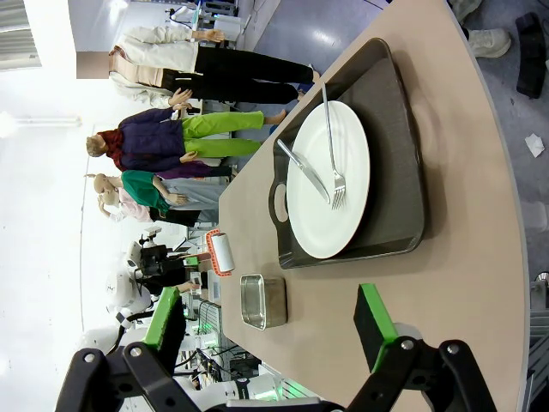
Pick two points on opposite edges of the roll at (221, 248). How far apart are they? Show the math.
Actual span ~ 10.4 cm
Edges: (218, 233), (227, 271)
Span in the image = sqrt((227 - 218)**2 + (271 - 233)**2) = 39 px
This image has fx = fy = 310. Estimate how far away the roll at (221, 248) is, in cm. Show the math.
Distance = focal length * actual span / span in the image = 310 * 10.4 / 39 = 82.7 cm
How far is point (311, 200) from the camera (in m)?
0.561
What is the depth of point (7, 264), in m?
3.156
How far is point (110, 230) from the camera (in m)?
3.917
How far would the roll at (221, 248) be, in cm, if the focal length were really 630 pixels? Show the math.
Distance = focal length * actual span / span in the image = 630 * 10.4 / 39 = 168.0 cm
